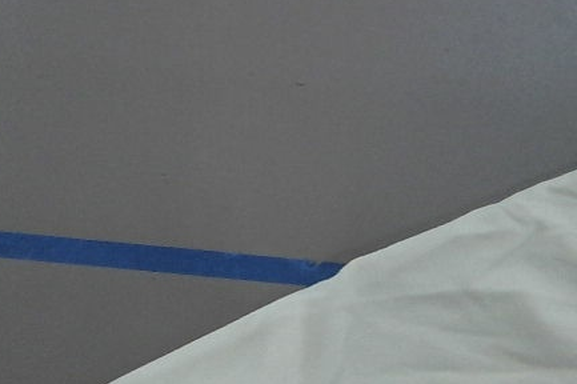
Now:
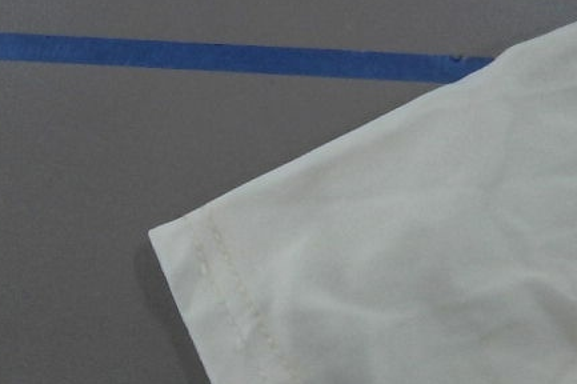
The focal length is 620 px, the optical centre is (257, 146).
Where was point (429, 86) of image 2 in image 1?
[286, 288]
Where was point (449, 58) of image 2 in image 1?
[305, 263]
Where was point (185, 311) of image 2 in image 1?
out of view
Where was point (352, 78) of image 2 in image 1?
[223, 278]
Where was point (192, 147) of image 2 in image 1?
[80, 339]
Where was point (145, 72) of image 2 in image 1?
[44, 267]
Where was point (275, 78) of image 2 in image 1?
[157, 276]
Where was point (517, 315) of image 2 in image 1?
out of view
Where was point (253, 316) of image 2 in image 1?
out of view
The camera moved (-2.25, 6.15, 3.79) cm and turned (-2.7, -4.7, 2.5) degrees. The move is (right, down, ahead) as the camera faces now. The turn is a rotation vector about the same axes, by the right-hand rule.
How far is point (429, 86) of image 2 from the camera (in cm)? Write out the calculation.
In image 1: (286, 288)
Lens distortion: small
Without the rotation = (286, 288) rotated by (2.7, 4.7, -2.5) degrees = (342, 256)
Disparity in y = 256 - 86 = 170 px
Pixels from centre = 256 - 146 = 110 px
Depth = (focal length * move down - pixels from centre * move ahead) / disparity = (620 * 6.15 - 110 * 3.79) / 170 = (3813 - 416.9) / 170 = 3396.1 / 170 = 20.0 cm
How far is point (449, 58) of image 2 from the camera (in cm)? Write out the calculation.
In image 1: (305, 263)
Lens distortion: small
Without the rotation = (305, 263) rotated by (2.7, 4.7, -2.5) degrees = (360, 231)
Disparity in y = 231 - 58 = 173 px
Pixels from centre = 231 - 146 = 85 px
Depth = (focal length * move down - pixels from centre * move ahead) / disparity = (620 * 6.15 - 85 * 3.79) / 173 = (3813 - 322.15) / 173 = 3490.85 / 173 = 20.2 cm
